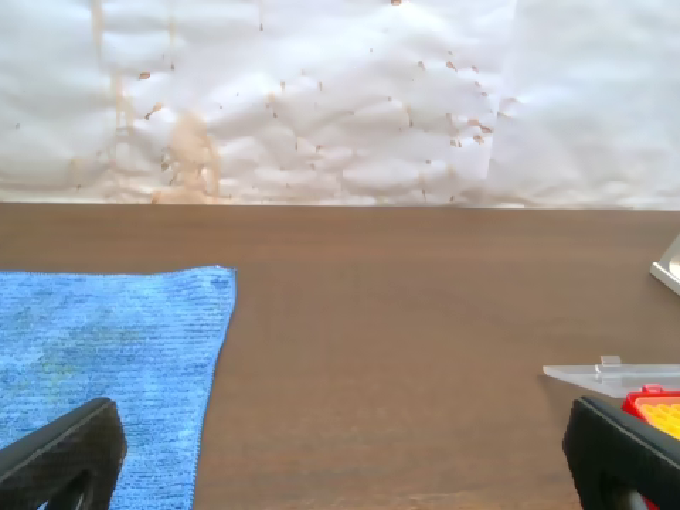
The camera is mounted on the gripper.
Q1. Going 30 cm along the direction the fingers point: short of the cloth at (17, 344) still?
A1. No.

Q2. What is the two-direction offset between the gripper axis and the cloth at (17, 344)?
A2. Shift 25.2 cm left and 14.0 cm down.

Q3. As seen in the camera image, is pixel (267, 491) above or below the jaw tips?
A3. In the camera image, pixel (267, 491) is below the jaw tips.

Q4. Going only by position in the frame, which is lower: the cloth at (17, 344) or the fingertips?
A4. In the frame, the fingertips appear lower than the cloth at (17, 344).

